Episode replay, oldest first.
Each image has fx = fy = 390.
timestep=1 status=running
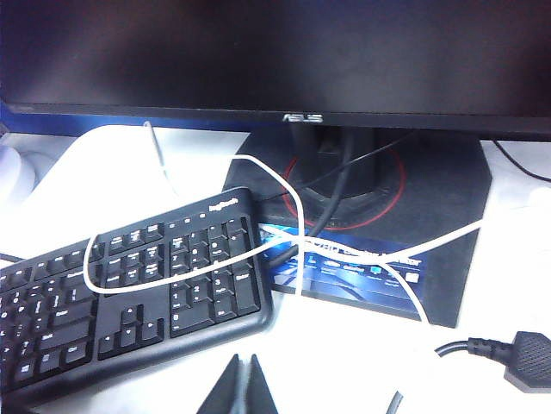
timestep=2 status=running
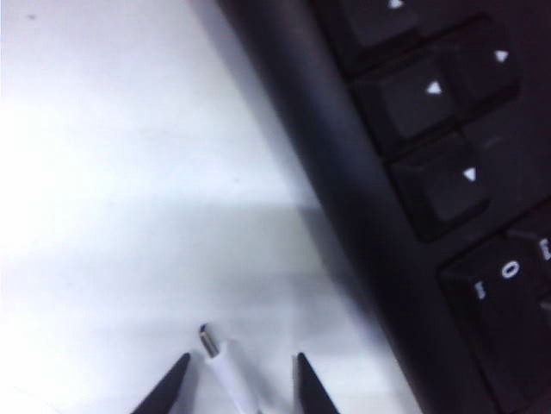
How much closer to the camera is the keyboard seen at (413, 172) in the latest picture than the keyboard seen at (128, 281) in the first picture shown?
26.3 centimeters

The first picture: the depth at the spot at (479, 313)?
29.1 centimeters

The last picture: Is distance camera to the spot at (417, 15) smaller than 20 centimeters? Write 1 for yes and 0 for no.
1

